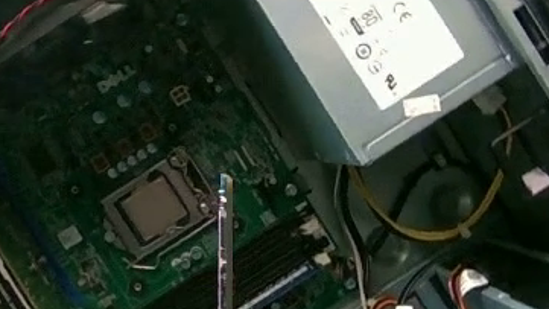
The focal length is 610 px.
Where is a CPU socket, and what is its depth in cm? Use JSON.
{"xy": [165, 201], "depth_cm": 38.9}
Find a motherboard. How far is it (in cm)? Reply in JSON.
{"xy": [46, 201], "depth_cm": 39.3}
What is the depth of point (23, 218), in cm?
38.1
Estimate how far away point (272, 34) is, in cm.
26.0
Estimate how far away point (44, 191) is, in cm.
39.3
